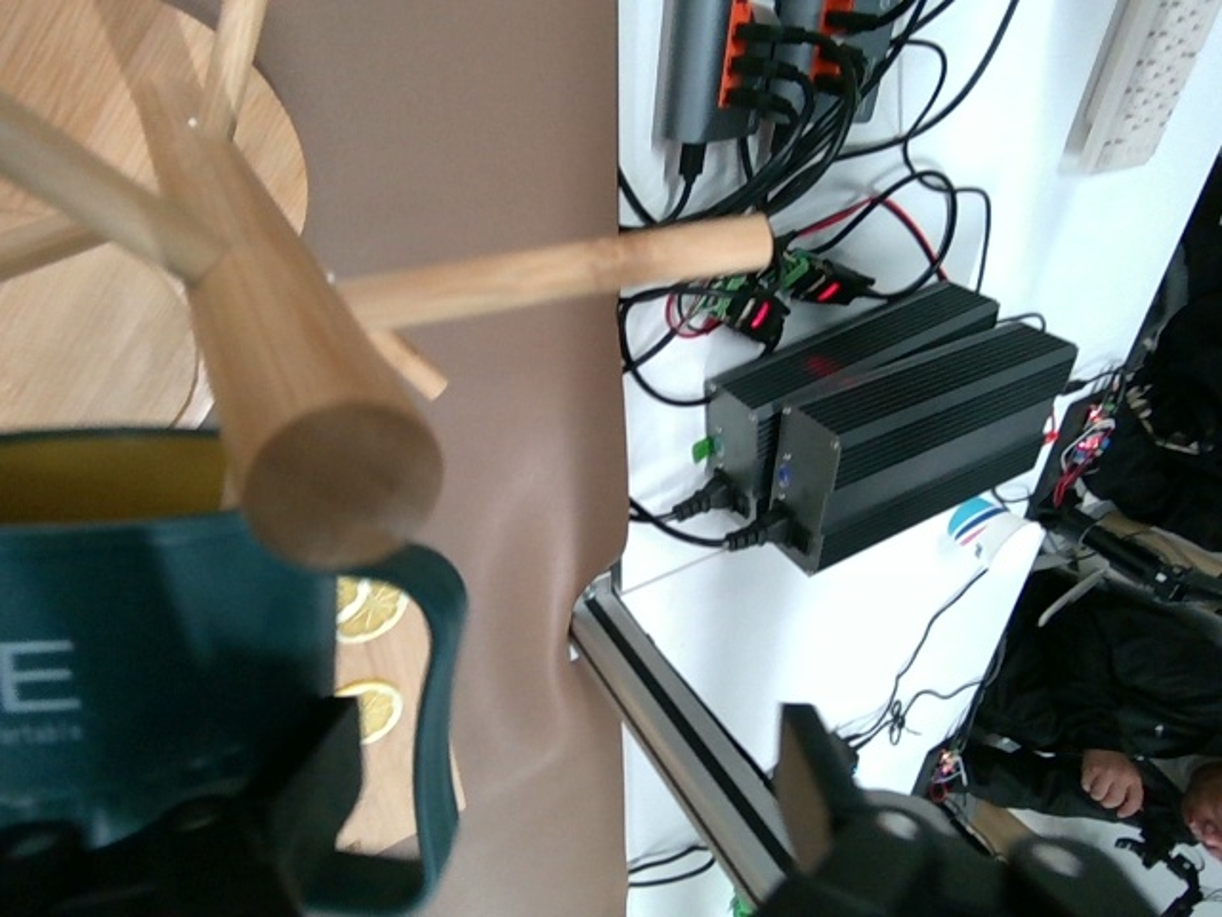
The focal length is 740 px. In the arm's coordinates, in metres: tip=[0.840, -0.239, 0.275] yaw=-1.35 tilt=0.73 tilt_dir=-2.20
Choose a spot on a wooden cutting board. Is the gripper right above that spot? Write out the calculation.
Wooden cutting board: at (96, 325)
Going straight down, the gripper lands at: (301, 317)
Offset right in the picture: about -0.082 m
Offset up in the picture: about 0.019 m
Picture right, in the arm's axes = (cos(yaw), sin(yaw)) = (cos(-1.35), sin(-1.35)) = (0.219, -0.976)
Picture up, in the arm's axes = (-sin(yaw), cos(yaw)) = (0.976, 0.219)
Move = offset right * picture right + offset up * picture up = -0.082 * (0.219, -0.976) + 0.019 * (0.976, 0.219) = (0.001, 0.084) m
New position = tip + move = (0.840, -0.239) + (0.001, 0.084) = (0.841, -0.155) m
Length of the move = sqrt(0.001^2 + 0.084^2) = 0.084 m
Lined up (within 0.02 m)? 0.084 >= 0.02, so no
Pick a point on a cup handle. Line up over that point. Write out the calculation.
Cup handle: at (371, 887)
Going straight down, the gripper lands at: (301, 317)
Offset right in the picture: about -0.046 m (measured parallel to the ground, though from here the point appears right of the landing spot)
Offset up in the picture: about 0.003 m
Picture right, in the arm's axes = (cos(yaw), sin(yaw)) = (cos(-1.35), sin(-1.35)) = (0.219, -0.976)
Picture up, in the arm's axes = (-sin(yaw), cos(yaw)) = (0.976, 0.219)
Move = offset right * picture right + offset up * picture up = -0.046 * (0.219, -0.976) + 0.003 * (0.976, 0.219) = (-0.007, 0.046) m
New position = tip + move = (0.840, -0.239) + (-0.007, 0.046) = (0.833, -0.193) m
Length of the move = sqrt((-0.007)^2 + 0.046^2) = 0.047 m
Lined up before moving (within 0.02 m)? 0.047 >= 0.02, so no
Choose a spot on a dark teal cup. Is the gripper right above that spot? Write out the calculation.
Dark teal cup: at (167, 650)
Going straight down, the gripper lands at: (301, 317)
Offset right in the picture: about -0.060 m
Offset up in the picture: about 0.063 m (measured parallel to the ground, though from here the point appears below the landing spot)
Picture right, in the arm's axes = (cos(yaw), sin(yaw)) = (cos(-1.35), sin(-1.35)) = (0.219, -0.976)
Picture up, in the arm's axes = (-sin(yaw), cos(yaw)) = (0.976, 0.219)
Move = offset right * picture right + offset up * picture up = -0.060 * (0.219, -0.976) + 0.063 * (0.976, 0.219) = (0.048, 0.072) m
New position = tip + move = (0.840, -0.239) + (0.048, 0.072) = (0.888, -0.167) m
Length of the move = sqrt(0.048^2 + 0.072^2) = 0.087 m
Lined up (within 0.02 m)? 0.087 >= 0.02, so no
